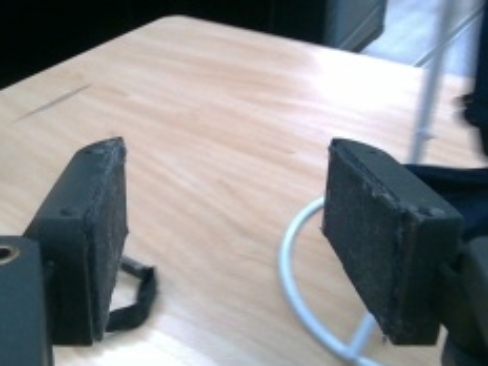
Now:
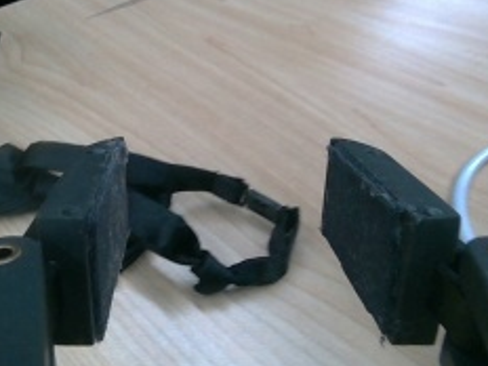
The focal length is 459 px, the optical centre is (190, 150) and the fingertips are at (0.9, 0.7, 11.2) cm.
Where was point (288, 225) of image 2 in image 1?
[146, 281]
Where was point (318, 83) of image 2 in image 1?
[195, 161]
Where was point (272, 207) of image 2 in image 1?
[133, 266]
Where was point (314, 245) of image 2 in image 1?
[172, 294]
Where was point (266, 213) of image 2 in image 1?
[133, 271]
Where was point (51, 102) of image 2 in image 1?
out of view
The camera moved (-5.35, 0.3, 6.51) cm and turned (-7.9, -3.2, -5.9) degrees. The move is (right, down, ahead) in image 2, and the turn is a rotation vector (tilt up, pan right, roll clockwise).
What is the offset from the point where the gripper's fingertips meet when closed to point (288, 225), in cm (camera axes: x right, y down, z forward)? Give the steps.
In image 1: (146, 281)
Lens distortion: small
Corrected for the turn = (146, 281) rotated by (7.9, 3.2, 5.9) degrees = (163, 211)
Disparity in x = 163 - 288 = -125 px
Pixels from centre = 163 - 190 = -27 px
Depth = (focal length * move right - pixels from centre * move ahead) / disparity = (459 * (-5.35) - (-27) * 6.51) / (-125) = (-2455.65 - (-175.77)) / (-125) = -2279.88 / (-125) = 18.2 cm
Right of the camera = (x - centre x) * depth / focal length = (288 - 190) * 18.2 / 459 = 3.9 cm
Down from the camera = (y - centre y) * depth / focal length = (225 - 150) * 18.2 / 459 = 3.0 cm
Offset = (right, down, depth) - fingertips = (3.9, 3.0, 18.2) - (0.9, 0.7, 11.2) = (3.0, 2.3, 7.0) cm
Between the fingers? no
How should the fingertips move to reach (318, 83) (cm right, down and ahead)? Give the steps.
In image 1: (195, 161)
Lens distortion: small
Corrected for the turn = (195, 161) rotated by (7.9, 3.2, 5.9) degrees = (223, 99)
Disparity in x = 223 - 318 = -95 px
Pixels from centre = 223 - 190 = 33 px
Depth = (focal length * move right - pixels from centre * move ahead) / disparity = (459 * (-5.35) - 33 * 6.51) / (-95) = (-2455.65 - 214.83) / (-95) = -2670.48 / (-95) = 28.1 cm
Right of the camera = (x - centre x) * depth / focal length = (318 - 190) * 28.1 / 459 = 7.8 cm
Down from the camera = (y - centre y) * depth / focal length = (83 - 150) * 28.1 / 459 = -4.1 cm
Offset = (right, down, depth) - fingertips = (7.8, -4.1, 28.1) - (0.9, 0.7, 11.2) = (6.9, -4.8, 16.9) cm
Between the fingers? no
